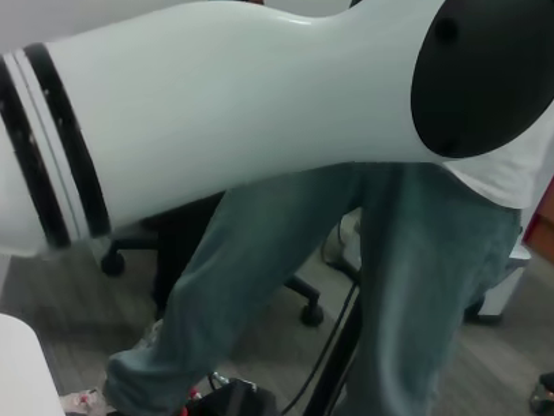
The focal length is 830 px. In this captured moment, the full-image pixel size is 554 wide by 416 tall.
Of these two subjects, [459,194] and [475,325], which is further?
[475,325]

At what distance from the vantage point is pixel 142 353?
4.891 feet

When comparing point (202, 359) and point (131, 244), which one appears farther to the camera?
point (131, 244)

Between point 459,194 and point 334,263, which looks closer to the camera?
point 459,194

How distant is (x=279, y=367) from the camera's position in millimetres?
2166

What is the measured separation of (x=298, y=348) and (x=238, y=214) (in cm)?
106.7

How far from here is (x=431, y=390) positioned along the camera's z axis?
1.30 metres

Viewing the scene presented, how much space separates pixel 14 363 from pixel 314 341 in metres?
1.81

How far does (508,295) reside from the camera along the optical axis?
9.299ft

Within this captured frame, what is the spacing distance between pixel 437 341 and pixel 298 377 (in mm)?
963

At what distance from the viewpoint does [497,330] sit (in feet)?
9.02

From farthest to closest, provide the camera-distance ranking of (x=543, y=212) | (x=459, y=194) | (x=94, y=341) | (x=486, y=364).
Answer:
(x=543, y=212) > (x=486, y=364) > (x=94, y=341) > (x=459, y=194)

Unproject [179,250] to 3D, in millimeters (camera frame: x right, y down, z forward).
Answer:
(-236, 103, 2000)

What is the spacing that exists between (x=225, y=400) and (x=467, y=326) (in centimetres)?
121.5

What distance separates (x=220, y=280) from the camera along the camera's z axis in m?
1.33

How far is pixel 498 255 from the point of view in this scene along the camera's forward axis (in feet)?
3.98

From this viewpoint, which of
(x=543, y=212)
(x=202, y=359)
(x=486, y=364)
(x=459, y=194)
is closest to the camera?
(x=459, y=194)

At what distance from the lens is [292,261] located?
4.324 feet

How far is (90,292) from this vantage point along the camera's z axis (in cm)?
219.6

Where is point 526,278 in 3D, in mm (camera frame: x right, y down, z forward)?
(953, 273, 3264)

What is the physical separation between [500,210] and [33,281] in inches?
54.23

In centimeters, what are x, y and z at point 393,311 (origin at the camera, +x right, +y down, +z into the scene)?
(17.2, 15.3, 123.8)

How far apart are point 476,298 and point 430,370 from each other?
129 mm
